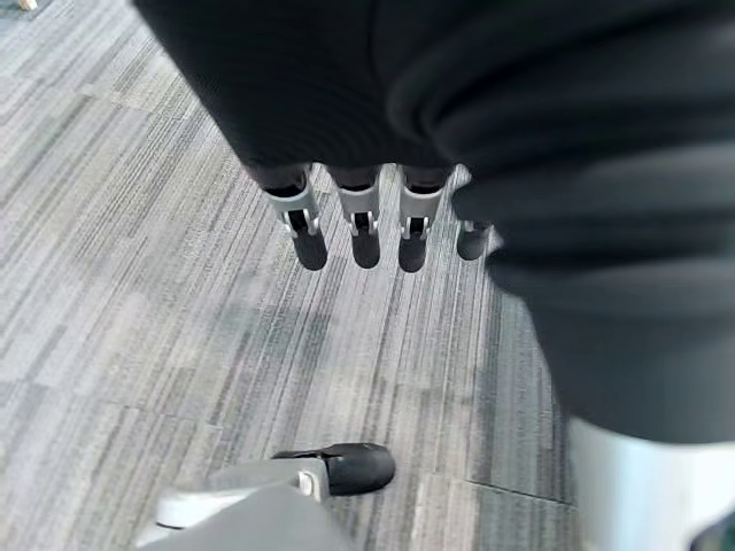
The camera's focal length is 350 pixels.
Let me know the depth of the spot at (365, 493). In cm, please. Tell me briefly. The distance between the lens and the spot at (365, 493) is 48.0 centimeters.
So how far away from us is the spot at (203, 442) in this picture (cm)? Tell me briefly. From where the picture was taken, the spot at (203, 442) is about 49.6 centimeters away.
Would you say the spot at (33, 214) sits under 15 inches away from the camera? No.
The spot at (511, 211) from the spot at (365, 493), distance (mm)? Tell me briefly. The distance from the spot at (511, 211) to the spot at (365, 493) is 514 millimeters.
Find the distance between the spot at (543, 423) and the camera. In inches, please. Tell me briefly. The spot at (543, 423) sits 21.1 inches from the camera.
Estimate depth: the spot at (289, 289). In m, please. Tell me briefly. The depth of the spot at (289, 289) is 0.595 meters.
